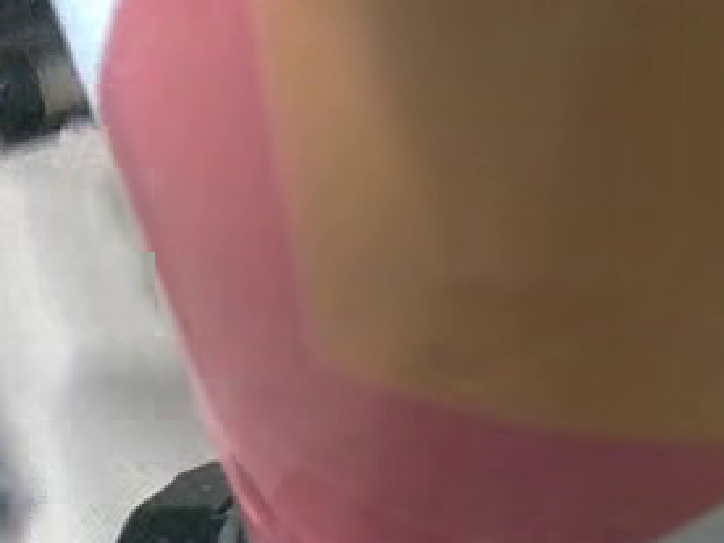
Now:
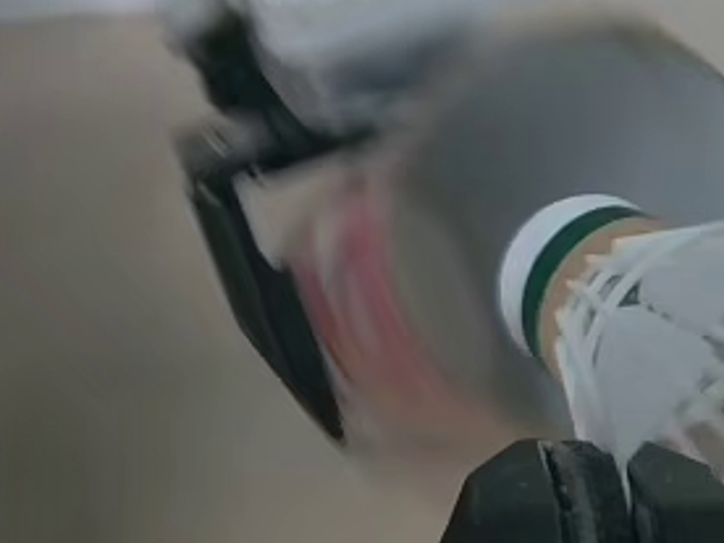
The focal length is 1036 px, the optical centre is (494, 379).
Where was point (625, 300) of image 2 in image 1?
moved
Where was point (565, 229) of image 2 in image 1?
moved
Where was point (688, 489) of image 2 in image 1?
on the gripper
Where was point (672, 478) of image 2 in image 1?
on the gripper
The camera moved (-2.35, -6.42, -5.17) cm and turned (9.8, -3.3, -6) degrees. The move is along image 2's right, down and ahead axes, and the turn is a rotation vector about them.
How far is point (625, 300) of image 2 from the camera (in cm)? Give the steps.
Match in image 1: it moved, so can't triangulate
Estimated depth ≈ 12.4 cm
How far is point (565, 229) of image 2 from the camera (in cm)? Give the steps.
Match in image 1: it moved, so can't triangulate
Estimated depth ≈ 13.5 cm
